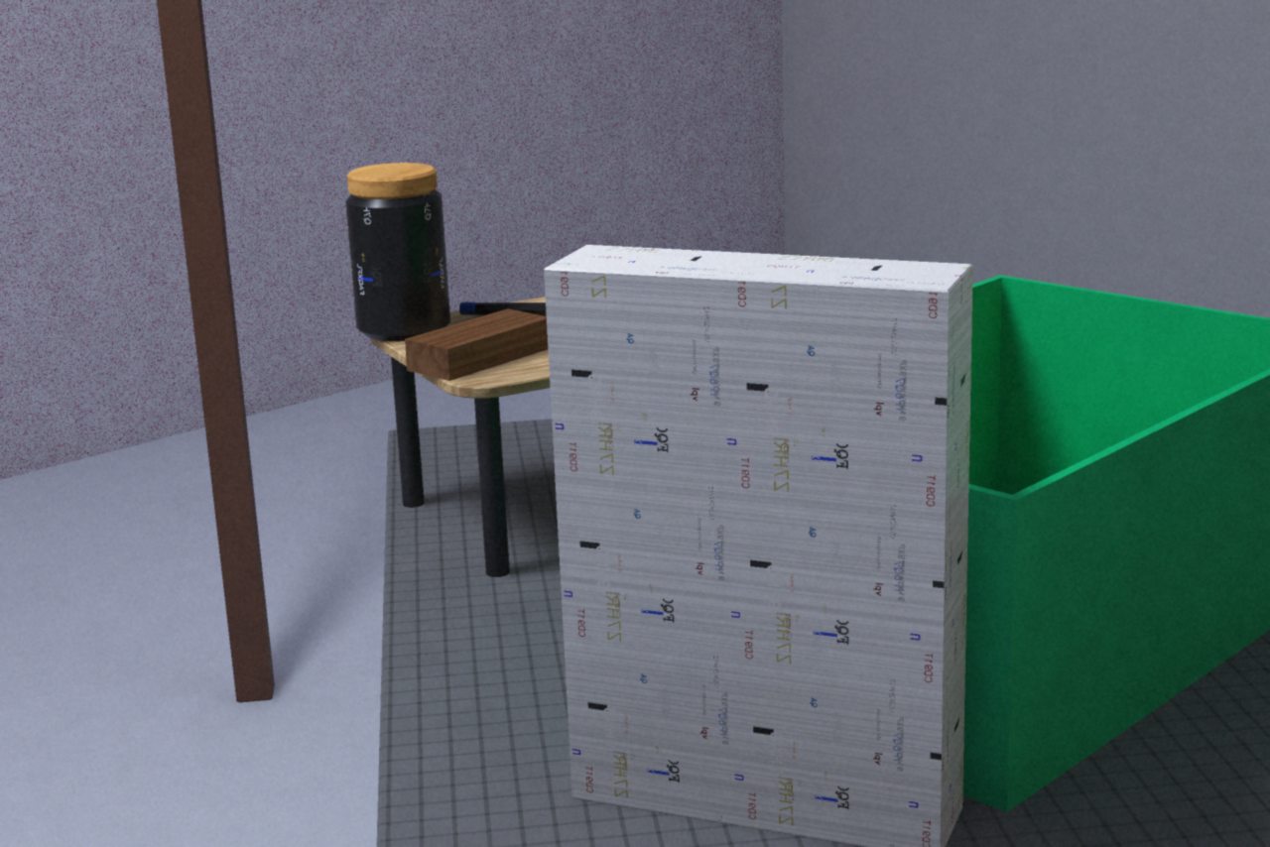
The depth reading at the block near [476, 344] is 1.25 m.
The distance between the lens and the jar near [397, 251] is 1.31 m.
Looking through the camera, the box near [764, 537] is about 0.90 m away.
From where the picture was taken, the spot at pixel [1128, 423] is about 1.28 m away.
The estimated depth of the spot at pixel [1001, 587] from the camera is 0.92 m.
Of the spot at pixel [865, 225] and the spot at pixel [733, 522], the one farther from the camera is the spot at pixel [865, 225].
